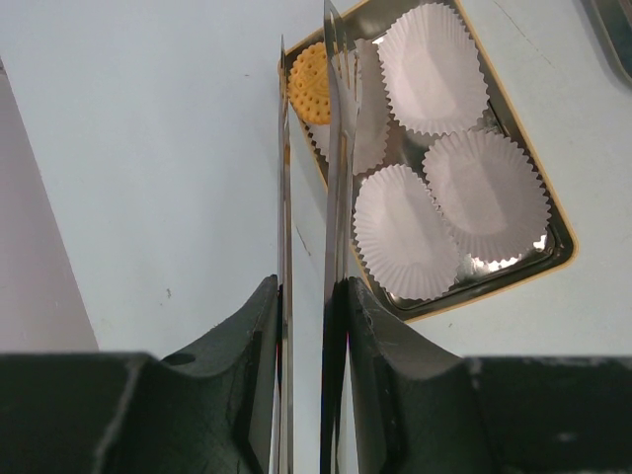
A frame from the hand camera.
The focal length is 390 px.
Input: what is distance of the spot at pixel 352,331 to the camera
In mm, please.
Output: About 128 millimetres
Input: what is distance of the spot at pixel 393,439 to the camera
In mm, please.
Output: About 64 millimetres
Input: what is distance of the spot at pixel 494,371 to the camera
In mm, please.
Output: About 33 millimetres
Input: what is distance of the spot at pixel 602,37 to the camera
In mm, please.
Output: About 233 millimetres
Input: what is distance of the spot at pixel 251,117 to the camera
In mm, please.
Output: About 318 millimetres
